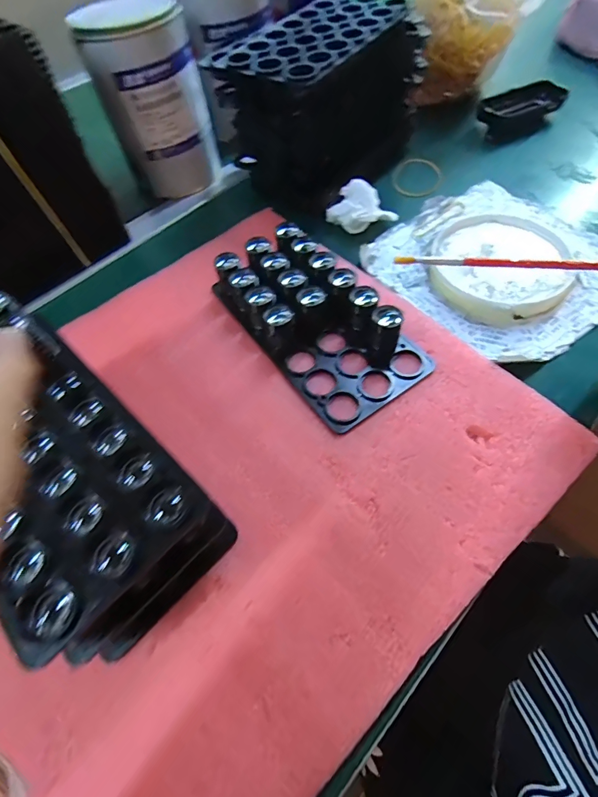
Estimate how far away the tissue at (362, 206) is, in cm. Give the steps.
Edges: (353, 178), (390, 222)
True size ≈ 5.8 cm
Apparent size = √((390 − 353)² + (222 − 178)²) = 57 px
Focal length ≈ 390 px
Depth = focal length × true size / apparent size = 390 × 5.8 / 57 = 39.7 cm
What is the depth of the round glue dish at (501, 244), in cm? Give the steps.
Edges: (428, 276), (576, 276)
True size ≈ 13.7 cm
Apparent size = 576 − 428 = 148 px
Depth = focal length × true size / apparent size = 390 × 13.7 / 148 = 36.1 cm
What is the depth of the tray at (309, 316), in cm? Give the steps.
Edges: (251, 237), (389, 403)
True size ≈ 17.7 cm
Apparent size = √((389 − 251)² + (403 − 237)²) = 216 px
Depth = focal length × true size / apparent size = 390 × 17.7 / 216 = 32.0 cm
